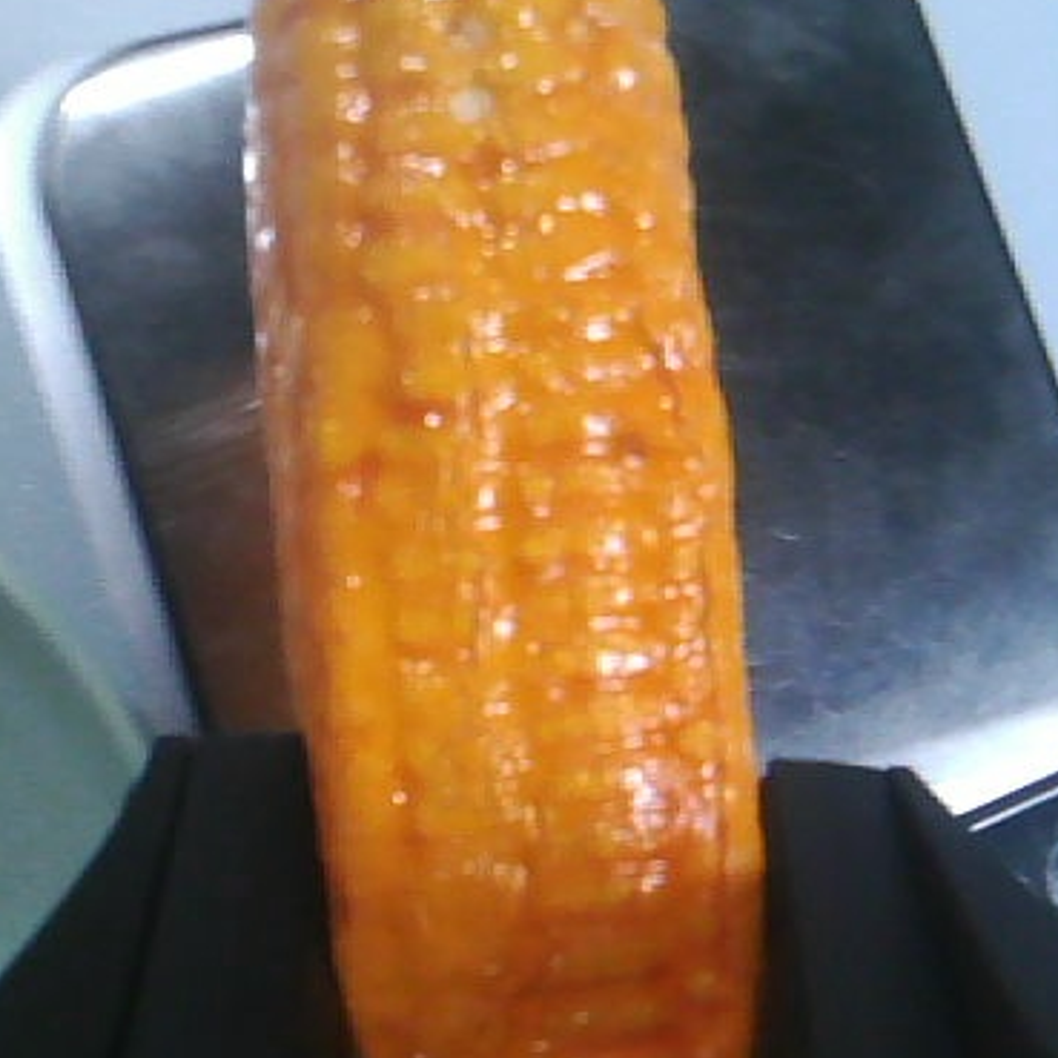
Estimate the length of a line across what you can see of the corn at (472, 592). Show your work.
Actual span ≈ 3.4 cm
Edge pixels: (285, 609), (739, 568)
Span in pixels = √((739 - 285)² + (609 - 568)²) = 456 px
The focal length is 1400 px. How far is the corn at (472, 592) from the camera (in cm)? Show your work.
Depth = focal length × actual span / span in pixels = 1400 × 3.4 / 456 = 10.4 cm
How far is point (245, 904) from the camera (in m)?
0.093
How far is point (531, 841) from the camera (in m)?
0.097
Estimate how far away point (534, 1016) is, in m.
0.098
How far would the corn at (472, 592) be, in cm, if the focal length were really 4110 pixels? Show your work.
Depth = focal length × actual span / span in pixels = 4110 × 3.4 / 456 = 30.6 cm
